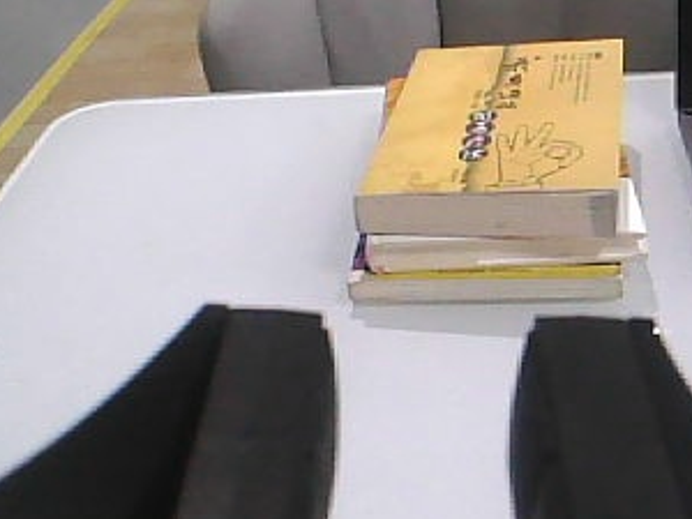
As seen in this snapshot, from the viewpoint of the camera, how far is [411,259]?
2.084 feet

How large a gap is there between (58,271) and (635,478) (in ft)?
2.15

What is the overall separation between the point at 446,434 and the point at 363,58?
0.66 meters

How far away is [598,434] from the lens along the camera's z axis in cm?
9.2

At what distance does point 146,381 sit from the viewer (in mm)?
101

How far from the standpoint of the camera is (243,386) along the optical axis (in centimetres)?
10.2

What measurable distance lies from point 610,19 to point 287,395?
1016 millimetres

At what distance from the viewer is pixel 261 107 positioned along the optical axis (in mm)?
886

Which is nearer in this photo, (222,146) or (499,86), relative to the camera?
(499,86)

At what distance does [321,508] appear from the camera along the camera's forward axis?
3.66 inches

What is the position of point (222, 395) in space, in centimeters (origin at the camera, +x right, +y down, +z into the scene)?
(-1.0, 1.1, 10.0)

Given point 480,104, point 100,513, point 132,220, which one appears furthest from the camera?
point 132,220

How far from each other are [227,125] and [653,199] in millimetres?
330

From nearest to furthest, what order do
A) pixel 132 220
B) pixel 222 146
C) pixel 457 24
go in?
pixel 132 220
pixel 222 146
pixel 457 24

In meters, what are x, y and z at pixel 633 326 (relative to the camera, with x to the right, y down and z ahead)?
(0.028, 0.007, 0.110)

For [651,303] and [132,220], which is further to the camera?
[132,220]

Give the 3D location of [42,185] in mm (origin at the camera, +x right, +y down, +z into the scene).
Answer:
(-211, -53, 811)

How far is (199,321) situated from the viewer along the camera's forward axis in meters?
0.11

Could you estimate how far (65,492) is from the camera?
3.28 inches

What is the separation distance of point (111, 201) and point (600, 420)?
70.9 centimetres

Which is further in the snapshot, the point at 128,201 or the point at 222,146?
the point at 222,146

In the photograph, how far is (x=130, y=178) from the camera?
0.81 meters

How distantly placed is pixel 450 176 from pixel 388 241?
5.0 centimetres
